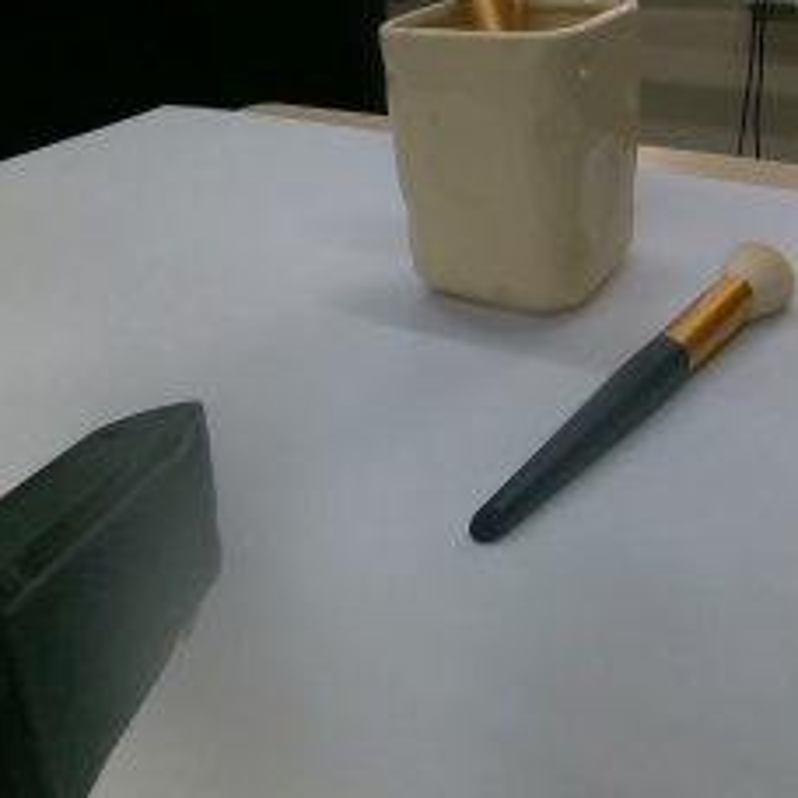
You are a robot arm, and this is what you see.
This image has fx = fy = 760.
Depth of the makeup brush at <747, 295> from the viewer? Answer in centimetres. Approximately 28.2 cm.
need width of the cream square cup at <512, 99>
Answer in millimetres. Roughly 93 mm.
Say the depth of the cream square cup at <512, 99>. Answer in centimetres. I'd say 25.6 cm.
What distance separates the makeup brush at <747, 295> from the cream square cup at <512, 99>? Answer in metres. Best guess: 0.111 m.
